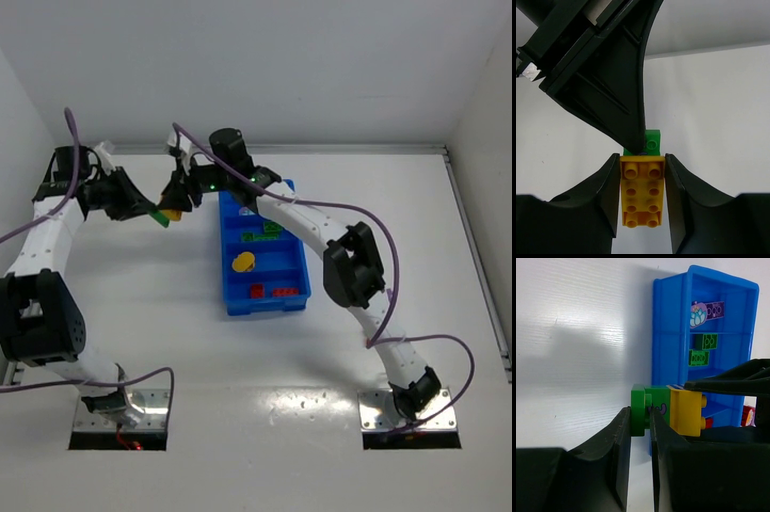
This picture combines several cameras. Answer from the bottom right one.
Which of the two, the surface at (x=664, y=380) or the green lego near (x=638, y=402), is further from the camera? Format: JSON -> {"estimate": "surface at (x=664, y=380)"}
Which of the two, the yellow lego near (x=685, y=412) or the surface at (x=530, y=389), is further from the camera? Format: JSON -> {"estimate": "surface at (x=530, y=389)"}
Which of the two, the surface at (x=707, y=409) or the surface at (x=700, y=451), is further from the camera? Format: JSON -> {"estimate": "surface at (x=707, y=409)"}
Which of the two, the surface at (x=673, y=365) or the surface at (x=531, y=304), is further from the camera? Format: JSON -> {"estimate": "surface at (x=673, y=365)"}
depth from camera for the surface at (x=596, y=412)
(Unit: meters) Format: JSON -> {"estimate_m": 0.334}
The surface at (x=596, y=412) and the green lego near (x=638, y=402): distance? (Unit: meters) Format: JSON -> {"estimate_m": 0.211}
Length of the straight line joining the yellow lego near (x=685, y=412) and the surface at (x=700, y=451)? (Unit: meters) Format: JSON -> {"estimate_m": 0.113}
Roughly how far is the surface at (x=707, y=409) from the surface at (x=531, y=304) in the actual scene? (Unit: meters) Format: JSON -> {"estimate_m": 0.373}
